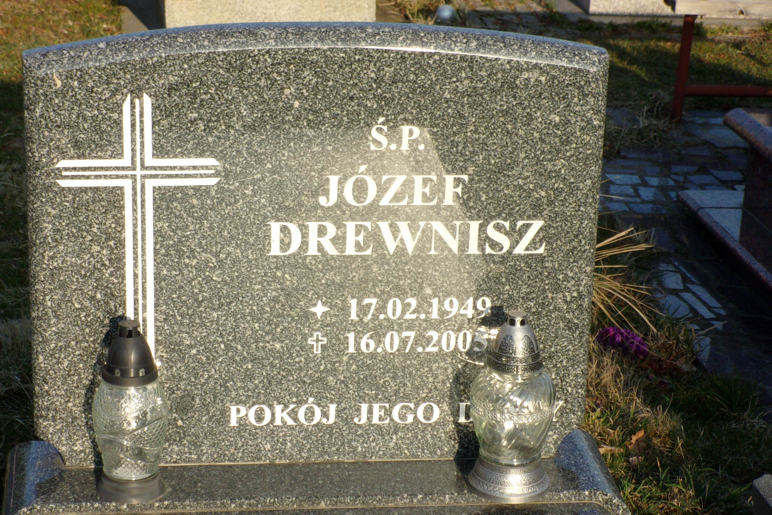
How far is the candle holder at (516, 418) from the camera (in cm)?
316.5
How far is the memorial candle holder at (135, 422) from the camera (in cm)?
313.7
